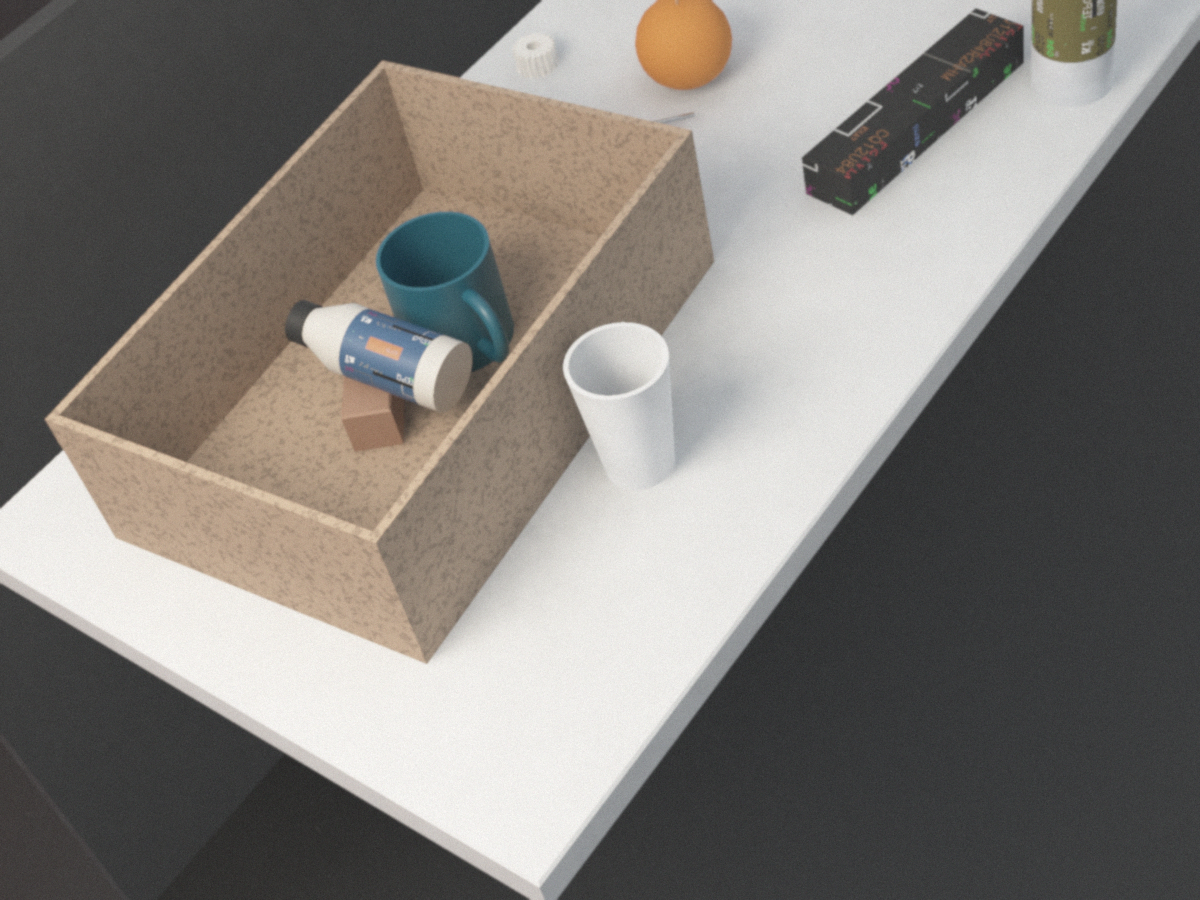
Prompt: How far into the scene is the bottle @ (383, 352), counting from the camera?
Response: 118cm

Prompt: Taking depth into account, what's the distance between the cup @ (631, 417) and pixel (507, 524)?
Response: 11cm

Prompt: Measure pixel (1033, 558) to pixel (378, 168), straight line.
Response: 94cm

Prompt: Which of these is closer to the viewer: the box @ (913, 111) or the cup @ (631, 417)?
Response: the cup

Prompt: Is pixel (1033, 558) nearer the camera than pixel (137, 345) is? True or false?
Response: false

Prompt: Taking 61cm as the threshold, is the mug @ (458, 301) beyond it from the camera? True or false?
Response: true

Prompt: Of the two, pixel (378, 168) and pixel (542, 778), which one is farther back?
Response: pixel (378, 168)

